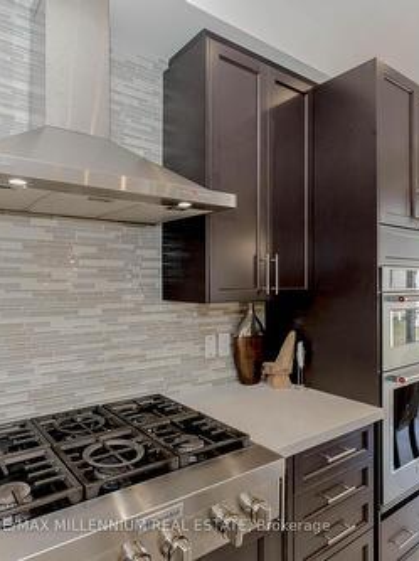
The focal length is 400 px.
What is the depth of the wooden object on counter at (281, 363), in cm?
199.8
